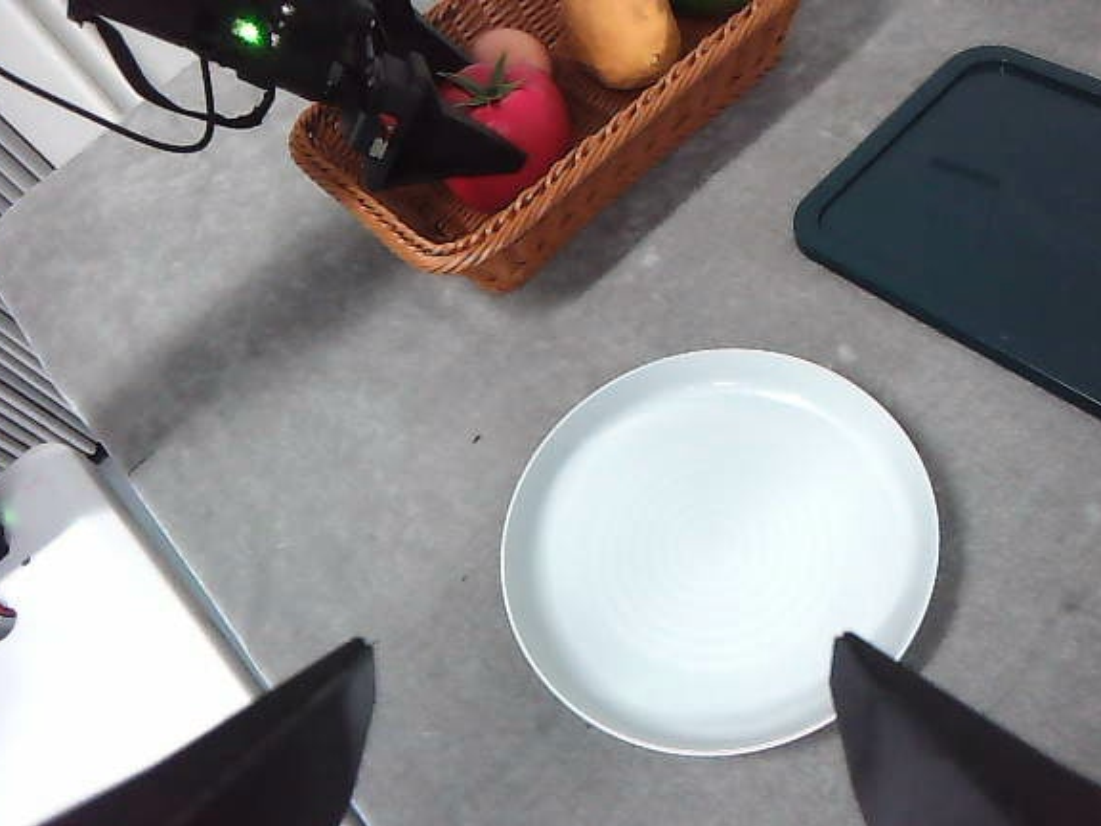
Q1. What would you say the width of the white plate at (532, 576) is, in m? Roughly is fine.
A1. 0.18 m.

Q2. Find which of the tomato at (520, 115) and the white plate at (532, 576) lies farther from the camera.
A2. The tomato.

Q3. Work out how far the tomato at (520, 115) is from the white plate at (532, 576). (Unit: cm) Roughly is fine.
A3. 25 cm.

